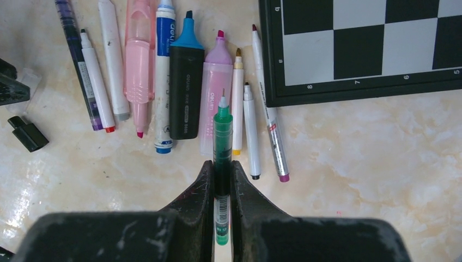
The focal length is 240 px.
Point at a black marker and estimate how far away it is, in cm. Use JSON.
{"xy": [185, 82], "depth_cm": 18.5}
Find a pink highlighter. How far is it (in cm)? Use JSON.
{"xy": [211, 71], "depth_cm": 18.6}
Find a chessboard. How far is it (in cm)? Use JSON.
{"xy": [359, 49], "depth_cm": 17.0}
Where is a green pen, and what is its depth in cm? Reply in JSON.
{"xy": [222, 131], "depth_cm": 11.1}
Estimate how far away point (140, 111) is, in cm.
19.8
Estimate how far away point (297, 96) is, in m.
0.179
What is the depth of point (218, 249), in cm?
24.2
